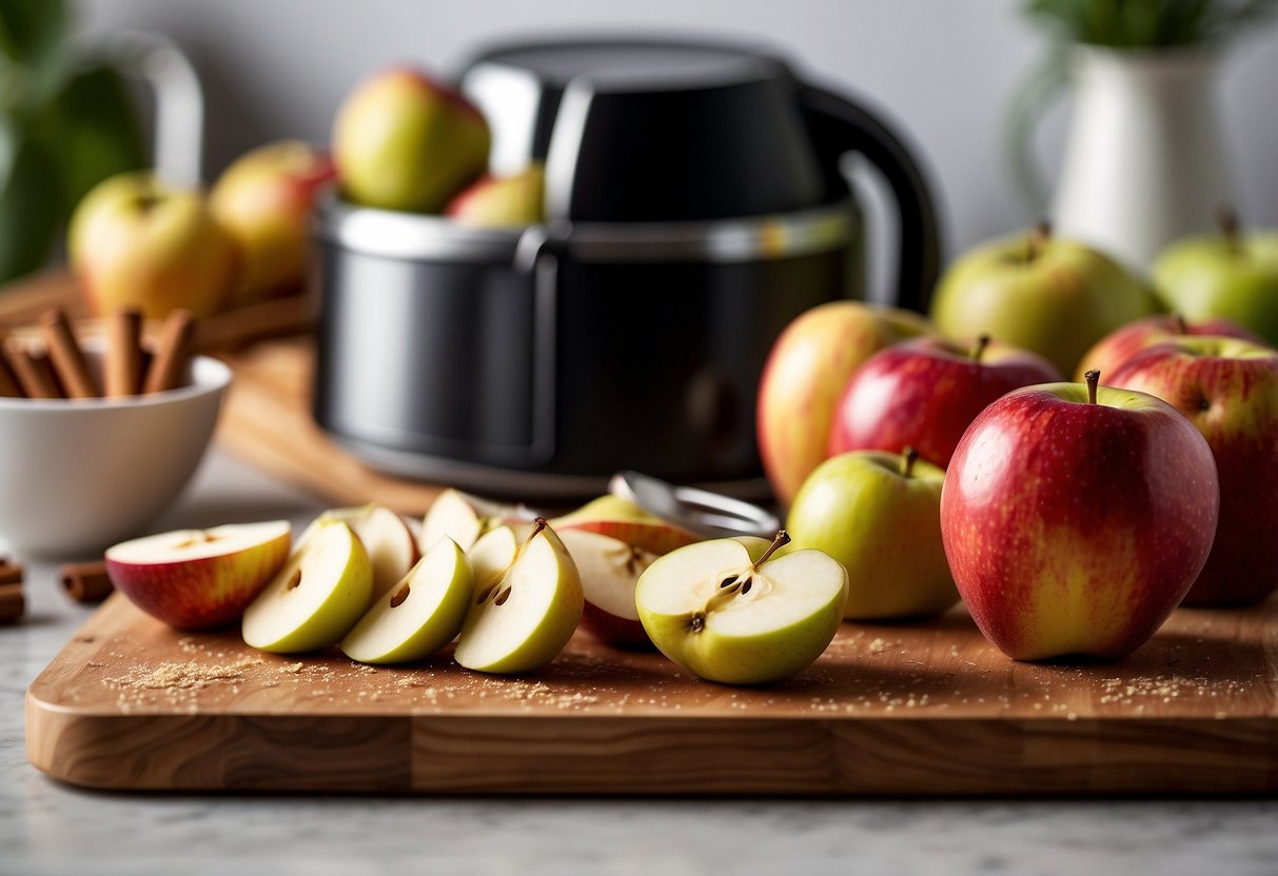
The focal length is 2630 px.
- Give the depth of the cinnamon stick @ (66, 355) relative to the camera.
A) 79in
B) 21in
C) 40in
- C
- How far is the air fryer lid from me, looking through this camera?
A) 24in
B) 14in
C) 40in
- C
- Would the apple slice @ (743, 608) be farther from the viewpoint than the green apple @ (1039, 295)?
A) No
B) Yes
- A
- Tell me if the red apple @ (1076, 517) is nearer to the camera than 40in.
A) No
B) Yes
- B
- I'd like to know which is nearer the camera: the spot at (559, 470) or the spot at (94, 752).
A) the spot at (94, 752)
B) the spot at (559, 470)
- A
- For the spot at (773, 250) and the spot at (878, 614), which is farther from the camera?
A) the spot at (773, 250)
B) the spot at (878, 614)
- A
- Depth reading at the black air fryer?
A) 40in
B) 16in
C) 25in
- A
